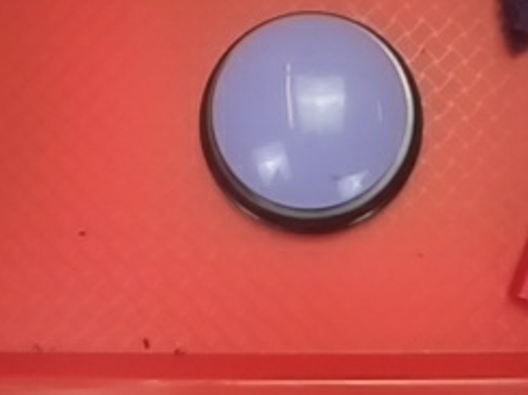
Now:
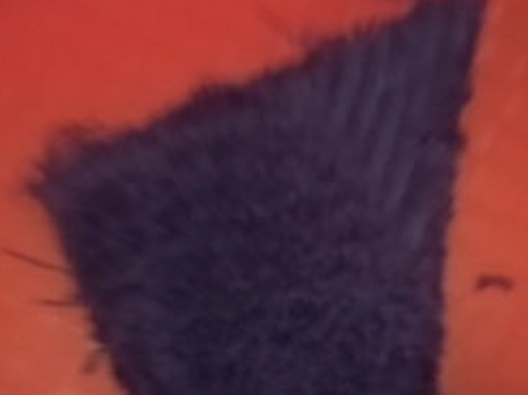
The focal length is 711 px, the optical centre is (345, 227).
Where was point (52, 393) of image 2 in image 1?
out of view
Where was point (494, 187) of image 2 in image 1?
out of view
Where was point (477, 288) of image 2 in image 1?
out of view
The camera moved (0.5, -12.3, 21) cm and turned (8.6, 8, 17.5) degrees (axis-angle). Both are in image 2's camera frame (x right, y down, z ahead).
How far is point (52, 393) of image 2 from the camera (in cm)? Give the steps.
Same point in image 1: out of view, so can't triangulate
Depth by eye: about 10.4 cm
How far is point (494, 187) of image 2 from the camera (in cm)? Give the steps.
Same point in image 1: out of view, so can't triangulate
Depth by eye: about 12.0 cm
